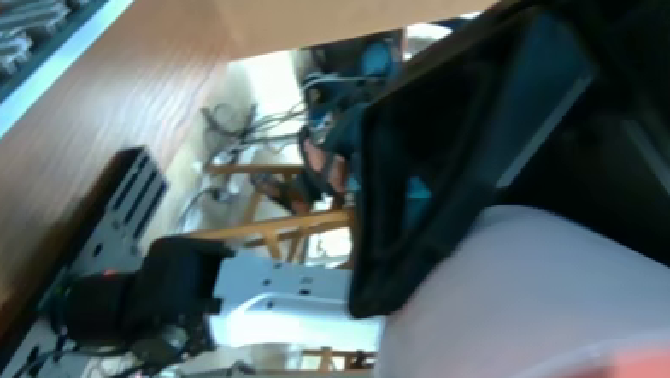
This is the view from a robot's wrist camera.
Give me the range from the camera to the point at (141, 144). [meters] 0.643 metres
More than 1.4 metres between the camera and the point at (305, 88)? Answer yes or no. yes
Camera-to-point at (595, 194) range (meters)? 0.155 metres
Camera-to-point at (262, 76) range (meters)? 3.288 metres
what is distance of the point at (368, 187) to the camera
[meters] 0.141 metres
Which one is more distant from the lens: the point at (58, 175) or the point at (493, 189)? the point at (58, 175)
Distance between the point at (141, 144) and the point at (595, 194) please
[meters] 0.572 metres
